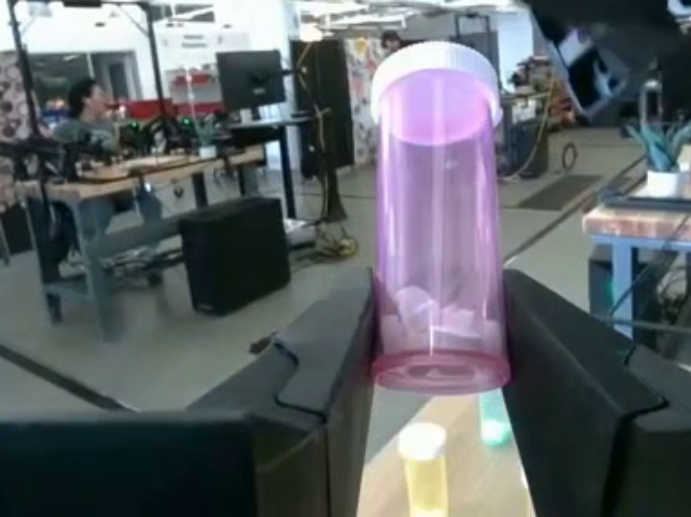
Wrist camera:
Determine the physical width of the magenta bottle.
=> 2.2 cm
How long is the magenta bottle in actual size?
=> 6.5 cm
